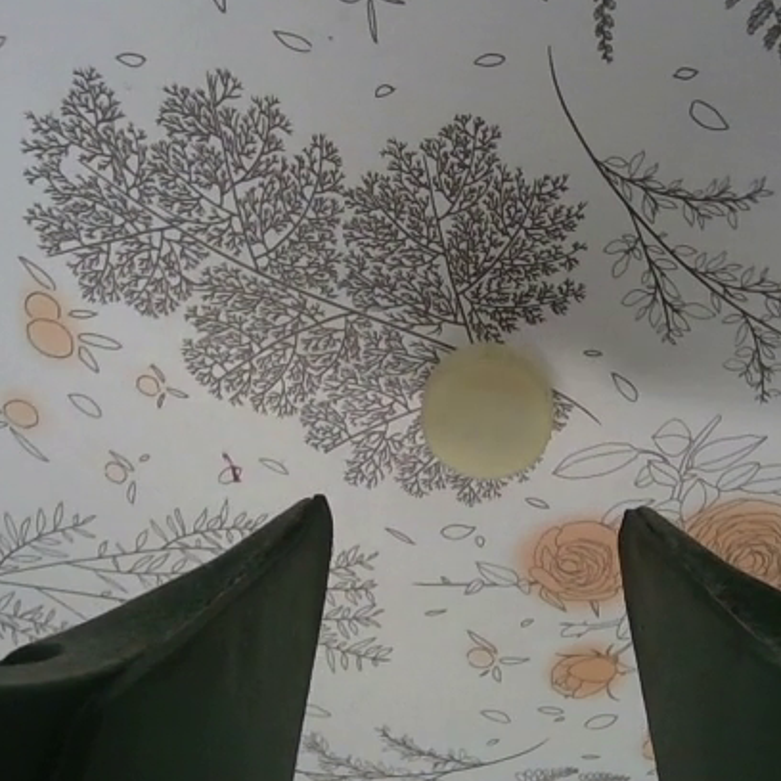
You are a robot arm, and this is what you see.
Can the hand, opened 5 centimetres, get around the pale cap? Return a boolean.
true
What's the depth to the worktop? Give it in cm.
14.9
